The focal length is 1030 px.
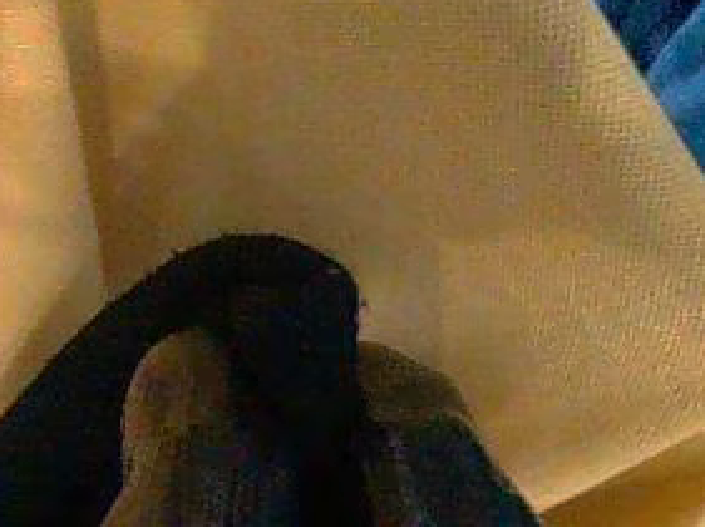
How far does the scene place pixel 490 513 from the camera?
6.8cm

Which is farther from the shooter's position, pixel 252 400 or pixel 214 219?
pixel 214 219

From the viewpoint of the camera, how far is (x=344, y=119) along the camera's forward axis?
93mm

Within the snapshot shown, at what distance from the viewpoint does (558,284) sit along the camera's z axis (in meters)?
0.096

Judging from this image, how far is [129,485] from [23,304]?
1.79 inches

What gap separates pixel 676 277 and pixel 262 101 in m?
0.040

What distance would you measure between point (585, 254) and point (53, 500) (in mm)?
55

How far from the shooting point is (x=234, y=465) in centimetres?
6.8

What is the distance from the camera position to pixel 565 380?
0.334 feet

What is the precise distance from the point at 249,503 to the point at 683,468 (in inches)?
2.28

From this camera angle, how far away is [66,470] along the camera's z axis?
0.097 m

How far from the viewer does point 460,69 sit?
84 mm

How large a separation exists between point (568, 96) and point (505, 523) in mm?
34

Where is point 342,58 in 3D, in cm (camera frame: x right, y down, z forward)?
(-0.1, -1.7, 8.9)

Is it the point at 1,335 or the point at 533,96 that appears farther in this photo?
the point at 1,335

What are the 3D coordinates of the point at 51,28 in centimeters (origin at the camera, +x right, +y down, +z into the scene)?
(-2.8, -2.2, 9.4)

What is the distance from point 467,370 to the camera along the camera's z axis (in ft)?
0.350

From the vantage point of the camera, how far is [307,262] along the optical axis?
9.0 centimetres

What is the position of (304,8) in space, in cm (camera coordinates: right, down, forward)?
(-0.4, -2.1, 8.7)

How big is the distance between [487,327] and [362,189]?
19mm
